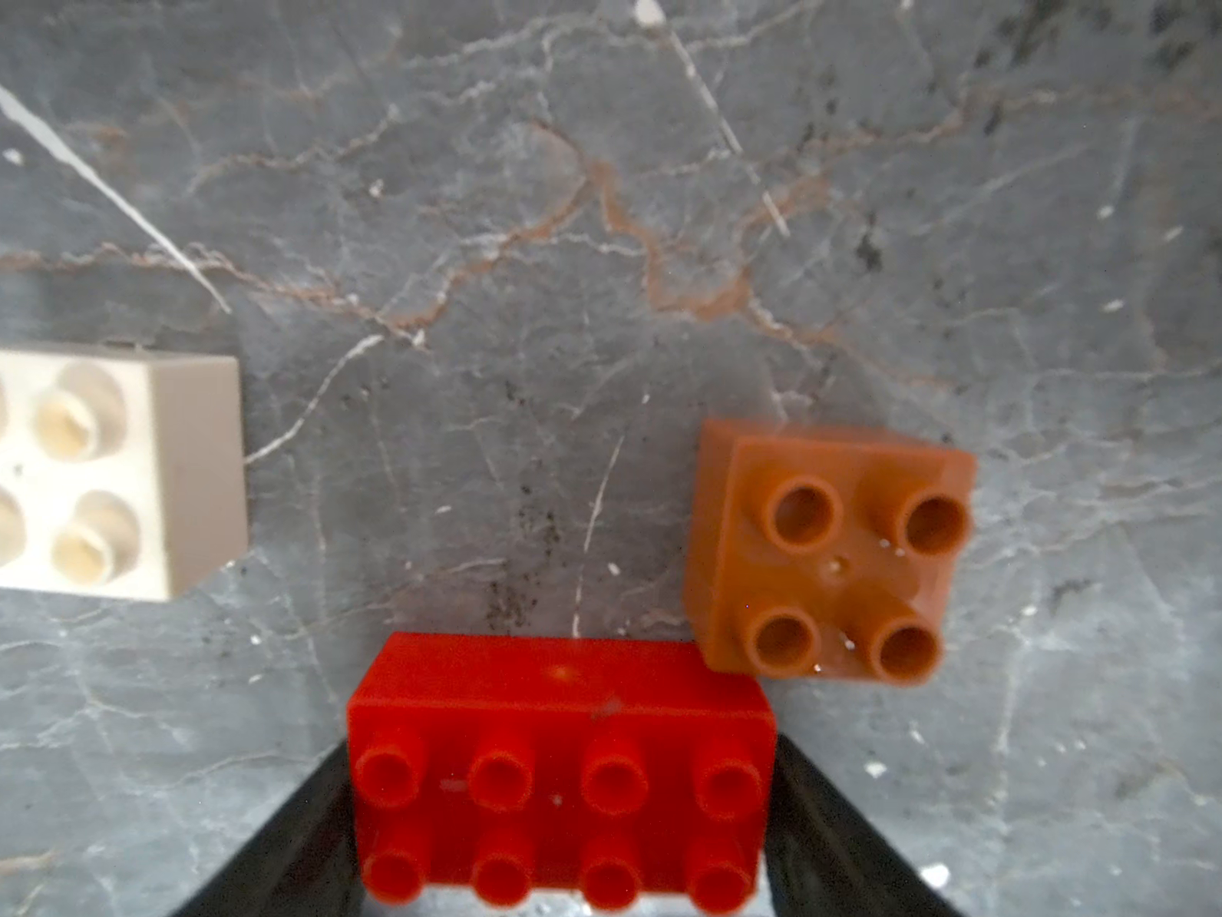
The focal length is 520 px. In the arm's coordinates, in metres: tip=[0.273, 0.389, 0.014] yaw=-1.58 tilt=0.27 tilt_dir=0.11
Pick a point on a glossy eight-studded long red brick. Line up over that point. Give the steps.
Glossy eight-studded long red brick: at (559, 787)
Spot straight below the gripper: (578, 756)
Error right in the image ≈ -0.002 m
Error up in the image ≈ 0.009 m (as if seen from straight overhead; perspective puts the point's pixel below the landing spot)
Image right, in the arm's axes = (cos(yaw), sin(yaw)) = (cos(-1.58), sin(-1.58)) = (-0.009, -1.000)
Image up, in the arm's axes = (-sin(yaw), cos(yaw)) = (1.000, -0.009)
Move = error right × image right + error up × image up = -0.002 × (-0.009, -1.000) + 0.009 × (1.000, -0.009) = (0.009, 0.002) m
Goal = tip + move = (0.273, 0.389) + (0.009, 0.002) = (0.282, 0.391) m
Length of the move = √(0.009² + 0.002²) = 0.009 m
Lined up to begin with (within 0.02 m)? 0.009 < 0.02, so yes
